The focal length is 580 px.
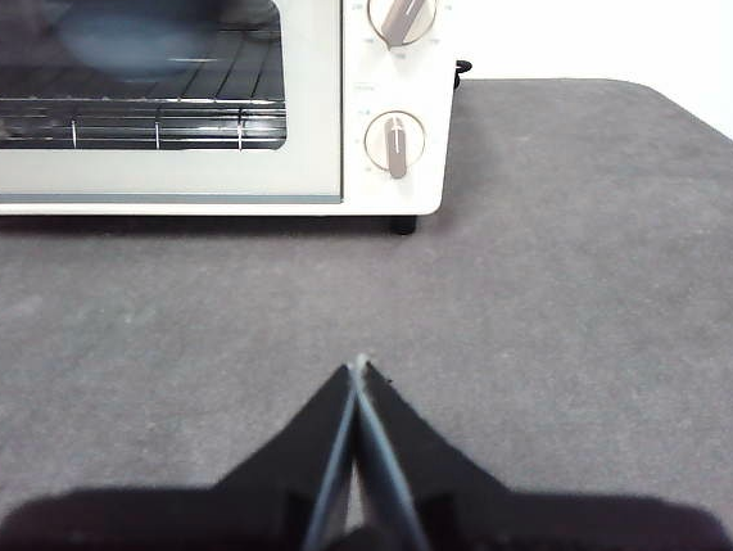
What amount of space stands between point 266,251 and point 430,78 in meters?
0.15

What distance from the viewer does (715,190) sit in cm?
49.7

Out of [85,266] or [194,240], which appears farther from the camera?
[194,240]

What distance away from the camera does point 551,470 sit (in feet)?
0.84

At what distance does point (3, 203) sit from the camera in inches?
14.27

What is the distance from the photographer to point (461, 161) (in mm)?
529

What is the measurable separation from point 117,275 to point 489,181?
304 mm

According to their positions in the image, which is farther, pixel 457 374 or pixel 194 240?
pixel 194 240

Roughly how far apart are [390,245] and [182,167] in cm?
14.7

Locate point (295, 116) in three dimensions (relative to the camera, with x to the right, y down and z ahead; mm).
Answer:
(-42, -96, 345)

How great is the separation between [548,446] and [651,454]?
4.6 cm

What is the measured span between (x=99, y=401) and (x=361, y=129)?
20.6cm

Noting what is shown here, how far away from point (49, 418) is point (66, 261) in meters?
0.13

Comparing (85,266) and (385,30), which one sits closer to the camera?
(385,30)

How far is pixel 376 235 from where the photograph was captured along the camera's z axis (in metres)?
0.41

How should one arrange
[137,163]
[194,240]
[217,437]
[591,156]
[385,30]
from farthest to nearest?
[591,156] → [194,240] → [137,163] → [385,30] → [217,437]

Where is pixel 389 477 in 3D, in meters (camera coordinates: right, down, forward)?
(0.003, 0.030, 0.088)

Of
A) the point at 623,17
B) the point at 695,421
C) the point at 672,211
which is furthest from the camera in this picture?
the point at 623,17

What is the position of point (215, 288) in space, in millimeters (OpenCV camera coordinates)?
(-92, 8, 352)

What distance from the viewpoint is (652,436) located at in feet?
0.90

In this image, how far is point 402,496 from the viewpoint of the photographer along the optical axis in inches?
3.19

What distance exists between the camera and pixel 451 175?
504mm

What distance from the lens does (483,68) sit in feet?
2.45
